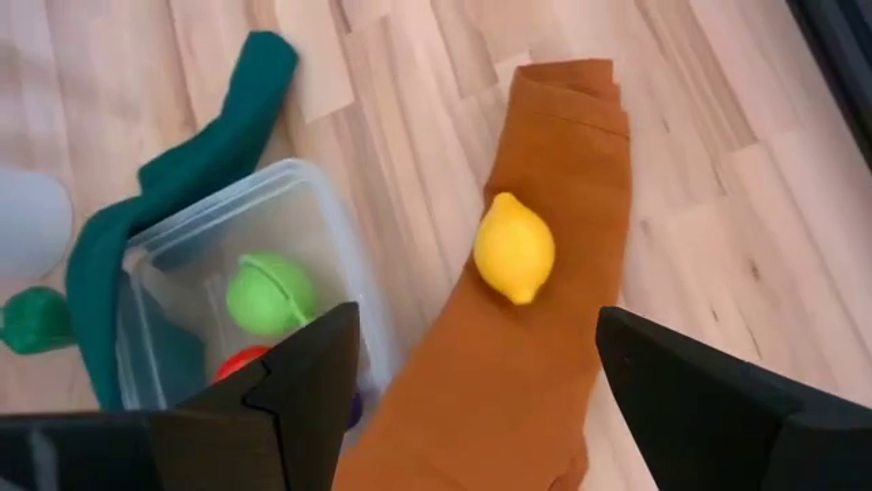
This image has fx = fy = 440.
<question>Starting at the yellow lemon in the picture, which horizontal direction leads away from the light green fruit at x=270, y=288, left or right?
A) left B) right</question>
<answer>B)</answer>
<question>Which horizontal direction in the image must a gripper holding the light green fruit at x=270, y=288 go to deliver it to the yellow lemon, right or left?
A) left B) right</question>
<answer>B)</answer>
